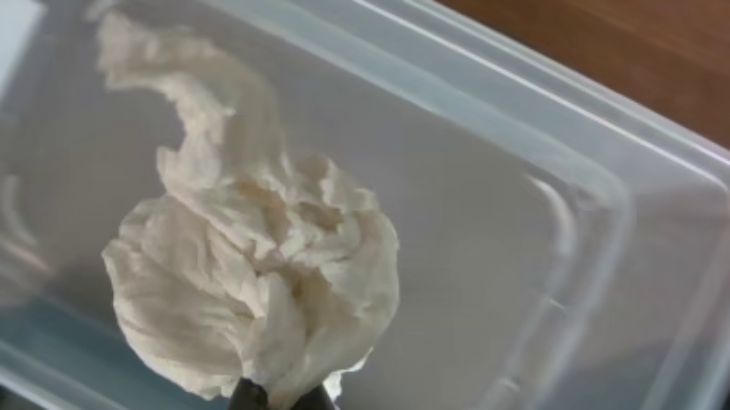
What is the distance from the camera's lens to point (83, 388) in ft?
0.71

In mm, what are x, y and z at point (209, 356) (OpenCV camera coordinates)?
(-27, 26, 101)

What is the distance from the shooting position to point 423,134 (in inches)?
12.19

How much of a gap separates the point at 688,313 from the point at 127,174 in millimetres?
255

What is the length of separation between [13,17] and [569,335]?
31.1cm

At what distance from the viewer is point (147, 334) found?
10.0 centimetres

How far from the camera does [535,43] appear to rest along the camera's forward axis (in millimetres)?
319

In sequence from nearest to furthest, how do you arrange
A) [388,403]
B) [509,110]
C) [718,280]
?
[718,280] < [509,110] < [388,403]

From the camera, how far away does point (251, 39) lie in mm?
301

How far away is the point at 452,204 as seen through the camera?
0.31m

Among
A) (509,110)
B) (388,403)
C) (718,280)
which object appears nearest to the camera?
(718,280)

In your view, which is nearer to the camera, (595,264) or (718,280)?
(718,280)

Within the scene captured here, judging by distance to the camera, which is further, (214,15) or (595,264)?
(595,264)

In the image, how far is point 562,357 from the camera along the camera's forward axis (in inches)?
12.54

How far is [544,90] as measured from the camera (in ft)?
0.76

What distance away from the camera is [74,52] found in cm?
29.3

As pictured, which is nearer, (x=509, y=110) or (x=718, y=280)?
(x=718, y=280)

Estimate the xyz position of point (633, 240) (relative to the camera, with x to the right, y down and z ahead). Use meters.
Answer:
(0.126, 0.017, 0.301)

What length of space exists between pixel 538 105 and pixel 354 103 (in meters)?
0.09

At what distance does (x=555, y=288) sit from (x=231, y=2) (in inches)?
8.66

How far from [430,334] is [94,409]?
0.17 meters

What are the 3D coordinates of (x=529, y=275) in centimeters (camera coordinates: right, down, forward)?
(8.2, 3.6, 31.6)

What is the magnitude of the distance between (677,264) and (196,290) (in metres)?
0.21
